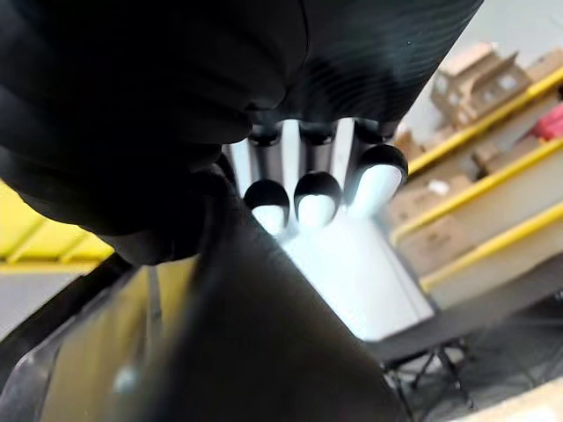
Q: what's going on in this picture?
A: a close-up, tilted view of black gripper parts in front of a bright white surface, with cardboard boxes on yellow-edged shelves blurred in the background.
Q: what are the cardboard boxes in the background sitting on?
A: they're on shelves with yellow edges.
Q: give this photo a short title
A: black gripper near warehouse shelves
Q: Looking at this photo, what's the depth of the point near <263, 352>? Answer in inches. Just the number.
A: 2.6
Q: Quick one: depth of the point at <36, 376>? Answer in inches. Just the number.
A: 3.6
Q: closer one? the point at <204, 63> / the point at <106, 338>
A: point at <204, 63>
